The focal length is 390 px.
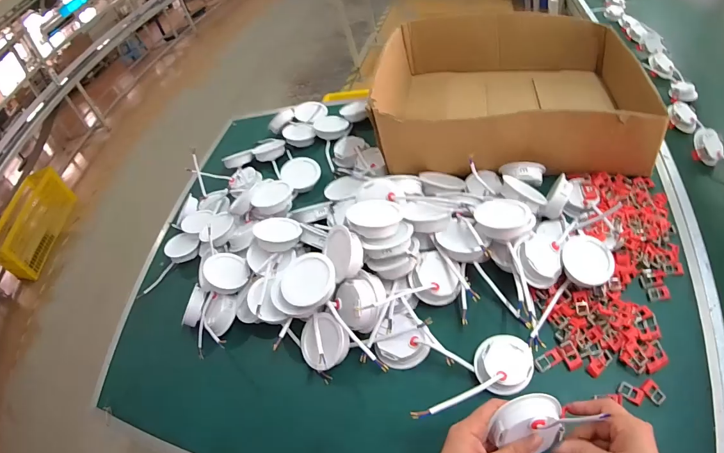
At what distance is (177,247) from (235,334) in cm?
23.0

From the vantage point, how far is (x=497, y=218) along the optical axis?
1.562 feet

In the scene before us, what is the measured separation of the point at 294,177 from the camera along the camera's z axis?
703mm

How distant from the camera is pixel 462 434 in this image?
0.951 feet

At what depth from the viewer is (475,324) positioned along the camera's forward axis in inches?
18.62

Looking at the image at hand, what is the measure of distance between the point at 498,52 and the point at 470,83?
0.106 metres

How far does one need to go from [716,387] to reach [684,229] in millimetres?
259

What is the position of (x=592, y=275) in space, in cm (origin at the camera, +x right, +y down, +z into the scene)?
(28.4, 5.8, 42.6)

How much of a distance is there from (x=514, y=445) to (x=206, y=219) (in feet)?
2.025

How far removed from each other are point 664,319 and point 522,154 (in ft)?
1.053

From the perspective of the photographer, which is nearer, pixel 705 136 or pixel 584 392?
pixel 584 392

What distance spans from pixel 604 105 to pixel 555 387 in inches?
22.89

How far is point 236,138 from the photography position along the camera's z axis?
913 mm

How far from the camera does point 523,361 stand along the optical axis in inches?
15.92

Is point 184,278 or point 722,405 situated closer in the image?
point 722,405

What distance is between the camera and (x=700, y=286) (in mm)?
402

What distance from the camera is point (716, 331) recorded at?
14.04 inches

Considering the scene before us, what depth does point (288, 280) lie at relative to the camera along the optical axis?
0.487 meters

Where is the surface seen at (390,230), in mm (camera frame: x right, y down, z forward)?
(36, 5, 499)

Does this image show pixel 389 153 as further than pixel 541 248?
Yes

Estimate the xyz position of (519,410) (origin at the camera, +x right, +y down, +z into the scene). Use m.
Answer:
(0.129, 0.154, 0.285)
